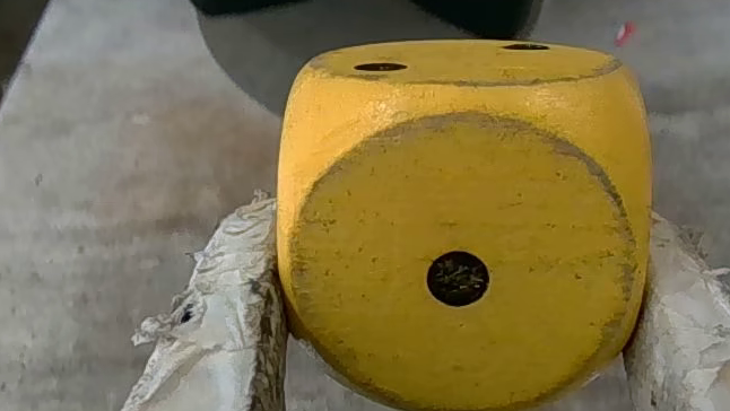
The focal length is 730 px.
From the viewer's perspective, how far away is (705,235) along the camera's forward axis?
904mm

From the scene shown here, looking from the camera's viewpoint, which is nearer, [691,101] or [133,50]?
[691,101]

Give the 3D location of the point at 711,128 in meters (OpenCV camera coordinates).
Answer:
(0.499, -0.111, 1.038)

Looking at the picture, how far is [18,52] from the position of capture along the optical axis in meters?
1.297

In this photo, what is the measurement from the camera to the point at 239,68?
121.3 centimetres

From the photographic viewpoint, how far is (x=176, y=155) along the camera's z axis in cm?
108.6

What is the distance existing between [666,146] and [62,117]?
913 millimetres

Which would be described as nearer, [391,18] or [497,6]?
[497,6]

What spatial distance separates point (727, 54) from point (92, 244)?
99.7 centimetres

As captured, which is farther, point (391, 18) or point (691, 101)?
point (391, 18)

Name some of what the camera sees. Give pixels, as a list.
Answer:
- yellow die (461, 141)

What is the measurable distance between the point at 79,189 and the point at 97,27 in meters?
0.404

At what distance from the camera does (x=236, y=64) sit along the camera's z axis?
1.223 metres

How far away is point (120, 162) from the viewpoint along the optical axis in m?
1.085

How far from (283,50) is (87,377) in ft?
2.080

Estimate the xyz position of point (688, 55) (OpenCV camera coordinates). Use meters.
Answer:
(0.513, -0.236, 1.153)

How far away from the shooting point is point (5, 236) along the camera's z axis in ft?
3.296

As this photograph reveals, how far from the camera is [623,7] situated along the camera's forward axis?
125.1cm
